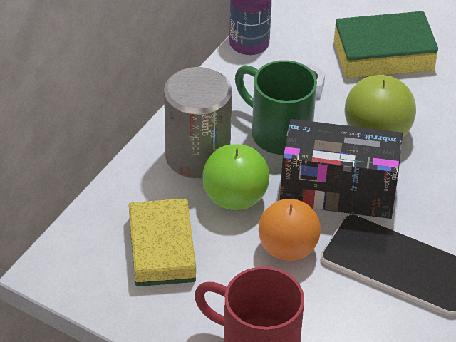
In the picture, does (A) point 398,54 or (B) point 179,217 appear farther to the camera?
(A) point 398,54

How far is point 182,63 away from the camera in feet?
7.338

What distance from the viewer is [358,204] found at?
5.080ft

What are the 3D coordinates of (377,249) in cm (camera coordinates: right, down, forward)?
(16.1, 8.4, 151.7)

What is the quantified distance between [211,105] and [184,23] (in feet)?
2.248

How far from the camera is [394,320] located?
1462 mm

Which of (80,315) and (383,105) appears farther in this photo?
(383,105)

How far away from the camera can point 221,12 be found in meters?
2.289

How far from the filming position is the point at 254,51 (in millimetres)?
1737

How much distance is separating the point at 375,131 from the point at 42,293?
1.314 ft

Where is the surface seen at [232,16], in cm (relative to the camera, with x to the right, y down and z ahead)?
(0.6, -18.8, 171.2)

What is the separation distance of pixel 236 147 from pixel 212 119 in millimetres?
41

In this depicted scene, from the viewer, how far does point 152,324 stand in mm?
1453

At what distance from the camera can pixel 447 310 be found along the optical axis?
4.797 ft

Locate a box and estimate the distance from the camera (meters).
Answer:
(341,167), 1.512 meters

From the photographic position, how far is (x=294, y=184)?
1542 mm

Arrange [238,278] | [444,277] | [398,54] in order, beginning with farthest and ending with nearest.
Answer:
1. [398,54]
2. [444,277]
3. [238,278]

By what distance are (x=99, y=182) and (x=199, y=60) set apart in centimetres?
73.5

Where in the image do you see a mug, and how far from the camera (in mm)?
(276, 112), 1576 mm
